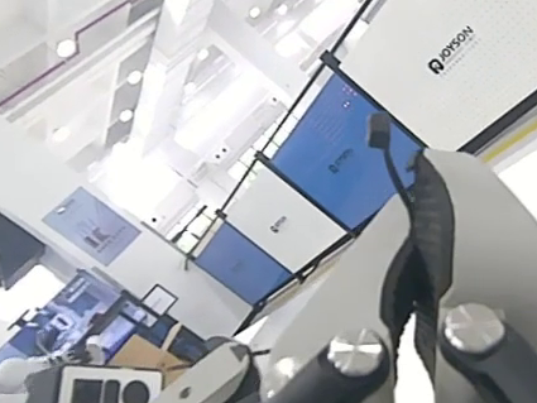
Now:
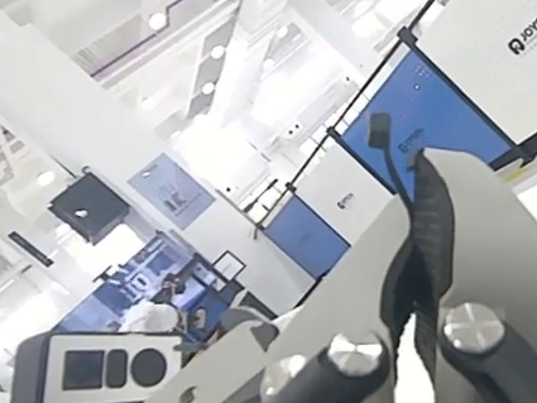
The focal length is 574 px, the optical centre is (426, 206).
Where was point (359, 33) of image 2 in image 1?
[283, 53]
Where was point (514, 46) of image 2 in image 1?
[434, 66]
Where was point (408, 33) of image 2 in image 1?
[331, 56]
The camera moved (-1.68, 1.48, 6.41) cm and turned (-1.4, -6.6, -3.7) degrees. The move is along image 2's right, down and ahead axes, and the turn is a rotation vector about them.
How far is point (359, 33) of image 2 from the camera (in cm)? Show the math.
Match in image 1: (283, 53)
Lens distortion: small
Without the rotation = (283, 53) rotated by (1.4, 6.6, 3.7) degrees = (361, 35)
Disparity in x = 361 - 359 = 2 px, too small to triangulate
Depth by eye: about 887.6 cm
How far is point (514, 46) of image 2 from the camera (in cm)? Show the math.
Match in image 1: (434, 66)
Lens distortion: small
Without the rotation = (434, 66) rotated by (1.4, 6.6, 3.7) degrees = (510, 53)
Disparity in y = 53 - 46 = 7 px, too small to triangulate
Depth by eye: about 282.3 cm
